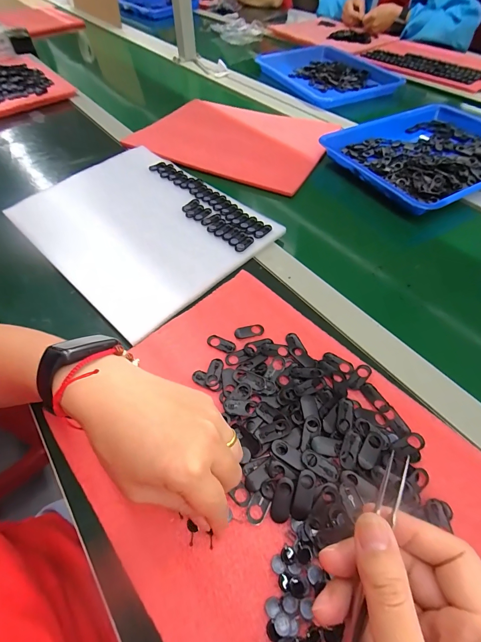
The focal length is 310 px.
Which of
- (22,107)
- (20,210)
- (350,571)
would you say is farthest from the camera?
(22,107)

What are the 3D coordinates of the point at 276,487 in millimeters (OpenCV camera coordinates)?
(28, 131, 245)

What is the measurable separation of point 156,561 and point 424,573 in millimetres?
175

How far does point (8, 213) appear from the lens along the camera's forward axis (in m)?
0.47

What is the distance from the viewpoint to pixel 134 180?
0.52 metres

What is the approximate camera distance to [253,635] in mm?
203

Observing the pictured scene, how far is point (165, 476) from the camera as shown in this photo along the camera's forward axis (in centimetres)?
17.5

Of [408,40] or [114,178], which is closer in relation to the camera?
[114,178]

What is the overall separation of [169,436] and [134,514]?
0.11 m

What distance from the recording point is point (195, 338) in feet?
1.10

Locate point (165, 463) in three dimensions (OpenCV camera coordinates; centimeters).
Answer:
(-4.3, 8.1, 17.6)

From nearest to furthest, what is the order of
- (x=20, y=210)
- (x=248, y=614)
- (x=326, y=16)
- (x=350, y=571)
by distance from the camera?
(x=350, y=571)
(x=248, y=614)
(x=20, y=210)
(x=326, y=16)

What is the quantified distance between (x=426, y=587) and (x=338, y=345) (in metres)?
0.20

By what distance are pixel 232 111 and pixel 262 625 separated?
2.708 feet

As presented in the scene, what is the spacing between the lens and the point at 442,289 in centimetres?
79.4

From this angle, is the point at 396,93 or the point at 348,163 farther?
the point at 396,93

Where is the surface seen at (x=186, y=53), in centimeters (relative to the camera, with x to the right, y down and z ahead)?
(-16.7, -82.5, 96.2)

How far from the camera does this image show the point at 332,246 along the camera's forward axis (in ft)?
2.62

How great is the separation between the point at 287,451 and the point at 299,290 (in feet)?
0.66

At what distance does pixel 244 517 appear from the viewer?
0.24 metres

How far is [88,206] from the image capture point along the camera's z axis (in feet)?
1.62

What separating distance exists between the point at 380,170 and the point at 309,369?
413 millimetres

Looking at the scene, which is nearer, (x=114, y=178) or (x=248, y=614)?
(x=248, y=614)
